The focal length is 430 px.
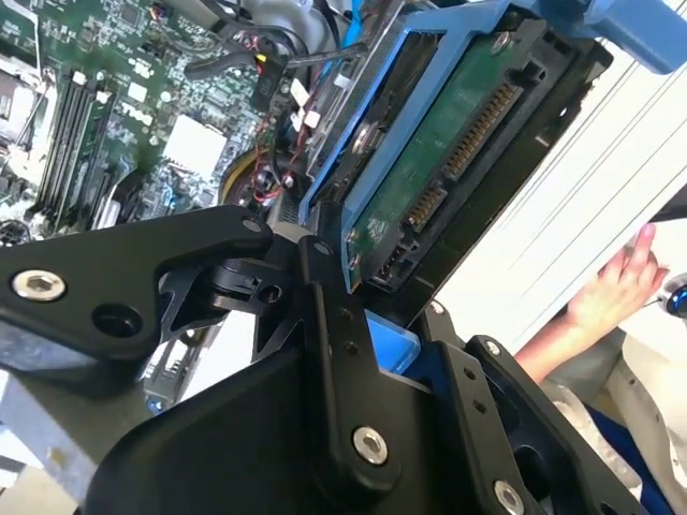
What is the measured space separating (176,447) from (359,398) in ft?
0.101

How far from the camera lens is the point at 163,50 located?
35.2 centimetres

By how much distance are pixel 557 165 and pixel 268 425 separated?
0.453m

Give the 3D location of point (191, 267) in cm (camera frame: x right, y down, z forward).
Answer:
(-3.3, 0.3, 9.3)

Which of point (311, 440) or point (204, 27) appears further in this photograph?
point (204, 27)

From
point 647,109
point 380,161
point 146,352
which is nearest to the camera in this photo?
point 146,352

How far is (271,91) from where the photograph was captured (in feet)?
0.610

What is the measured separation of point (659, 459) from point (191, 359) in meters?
0.899

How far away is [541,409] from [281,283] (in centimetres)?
7.1

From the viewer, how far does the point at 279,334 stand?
10.3 centimetres

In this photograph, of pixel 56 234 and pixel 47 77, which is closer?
pixel 47 77

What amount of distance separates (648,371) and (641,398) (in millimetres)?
88

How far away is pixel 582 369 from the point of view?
3.508ft

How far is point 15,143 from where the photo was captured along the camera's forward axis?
15.13 inches

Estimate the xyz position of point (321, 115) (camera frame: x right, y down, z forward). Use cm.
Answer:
(-1.5, -10.6, 32.0)

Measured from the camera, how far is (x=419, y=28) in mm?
162

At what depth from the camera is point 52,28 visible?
341 mm

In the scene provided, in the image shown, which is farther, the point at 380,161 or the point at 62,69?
the point at 62,69

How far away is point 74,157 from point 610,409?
1184mm

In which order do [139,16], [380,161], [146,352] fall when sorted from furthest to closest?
[139,16] → [380,161] → [146,352]

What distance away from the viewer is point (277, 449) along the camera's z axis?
0.221 feet

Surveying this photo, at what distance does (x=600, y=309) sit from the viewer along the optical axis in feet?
2.127

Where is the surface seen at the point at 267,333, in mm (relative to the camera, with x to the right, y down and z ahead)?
(-20, 21, 113)
